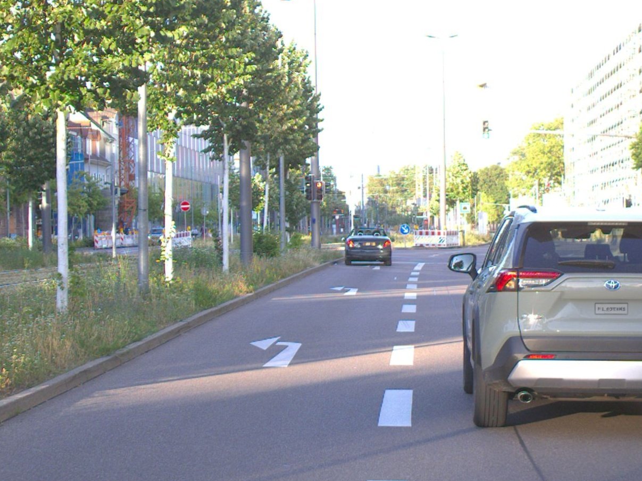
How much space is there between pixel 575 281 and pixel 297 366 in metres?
7.26

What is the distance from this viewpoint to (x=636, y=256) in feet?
42.0

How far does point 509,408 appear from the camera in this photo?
41.6ft

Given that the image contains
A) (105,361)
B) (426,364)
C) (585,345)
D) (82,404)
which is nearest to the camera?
(585,345)

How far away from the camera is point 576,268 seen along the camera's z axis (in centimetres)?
1215

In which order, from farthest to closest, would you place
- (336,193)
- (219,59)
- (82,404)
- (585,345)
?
(336,193)
(219,59)
(82,404)
(585,345)

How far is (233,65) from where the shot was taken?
3326 cm

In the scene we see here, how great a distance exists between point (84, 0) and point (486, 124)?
187ft

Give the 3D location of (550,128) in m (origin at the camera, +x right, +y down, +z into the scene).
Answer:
(9.87, -4.77, 78.53)

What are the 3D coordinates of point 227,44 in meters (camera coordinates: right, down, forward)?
(-1.69, -3.52, 32.95)

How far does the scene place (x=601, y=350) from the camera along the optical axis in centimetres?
1203

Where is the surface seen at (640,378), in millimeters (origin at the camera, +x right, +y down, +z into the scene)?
(2102, 900, 12005)

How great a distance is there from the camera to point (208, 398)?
15717 millimetres

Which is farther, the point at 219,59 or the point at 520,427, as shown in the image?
the point at 219,59

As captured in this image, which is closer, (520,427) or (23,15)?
(520,427)

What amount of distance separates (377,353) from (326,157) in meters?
43.0

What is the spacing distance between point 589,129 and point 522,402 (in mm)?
66766

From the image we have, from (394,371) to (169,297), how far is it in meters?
10.1

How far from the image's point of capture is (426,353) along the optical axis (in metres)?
20.8

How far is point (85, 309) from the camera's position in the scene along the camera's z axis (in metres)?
23.0

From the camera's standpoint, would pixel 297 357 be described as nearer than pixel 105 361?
No

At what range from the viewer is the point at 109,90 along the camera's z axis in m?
23.3

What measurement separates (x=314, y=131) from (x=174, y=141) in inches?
779
